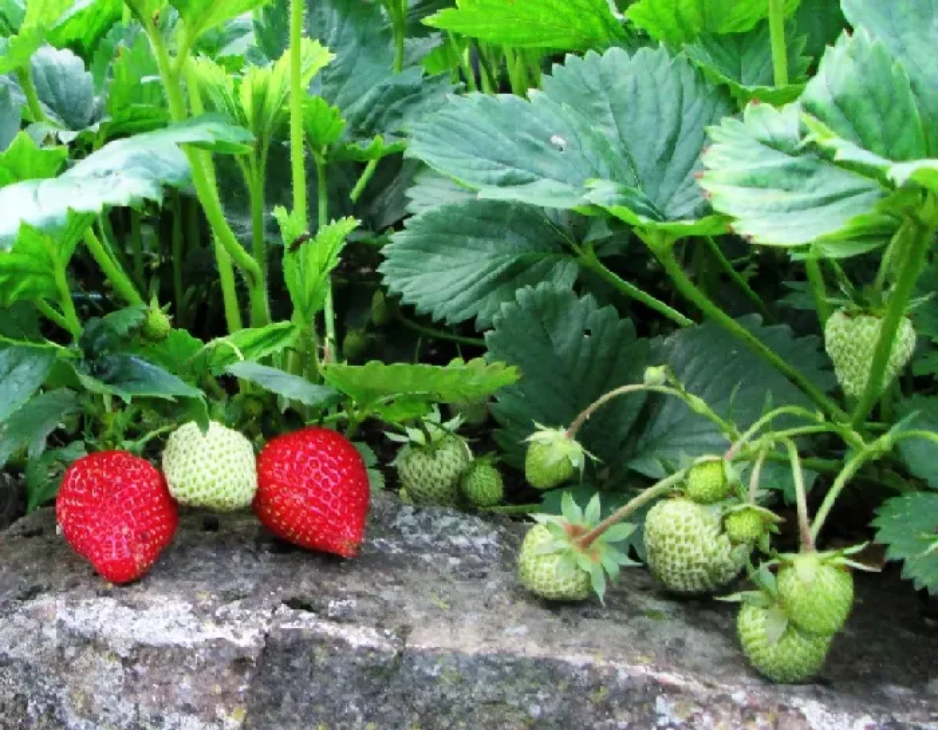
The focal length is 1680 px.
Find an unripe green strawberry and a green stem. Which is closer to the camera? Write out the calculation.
Unripe green strawberry: pixel (690, 548), depth ≈ 45.2 cm
Green stem: pixel (207, 181), depth ≈ 51.0 cm
Depths: 45.2 < 51.0
Closer to the camera: unripe green strawberry
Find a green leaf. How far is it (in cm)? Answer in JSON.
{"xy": [584, 137], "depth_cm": 50.2}
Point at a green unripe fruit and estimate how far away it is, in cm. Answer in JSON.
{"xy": [781, 651], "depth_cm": 43.5}
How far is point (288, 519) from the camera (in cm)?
48.5
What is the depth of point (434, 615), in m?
0.469
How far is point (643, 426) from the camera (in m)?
0.534
